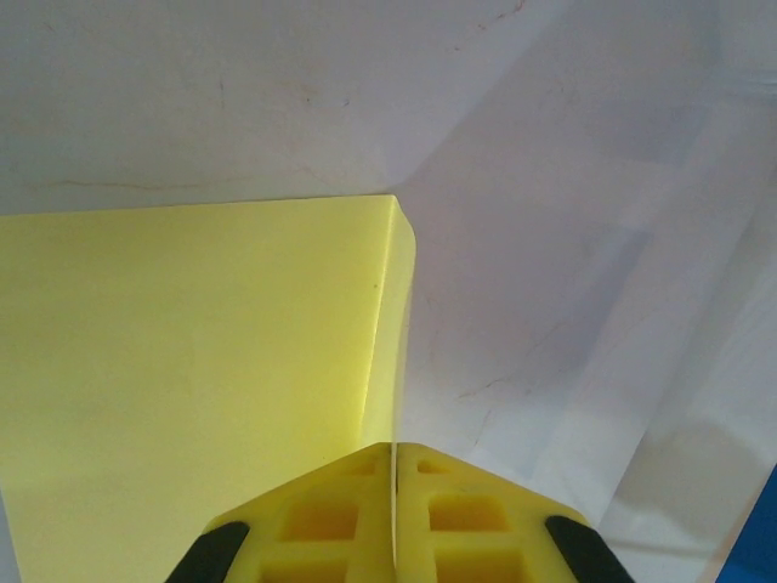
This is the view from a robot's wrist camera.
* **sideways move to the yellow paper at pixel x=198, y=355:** 0.047m left
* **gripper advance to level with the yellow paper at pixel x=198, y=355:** 0.025m
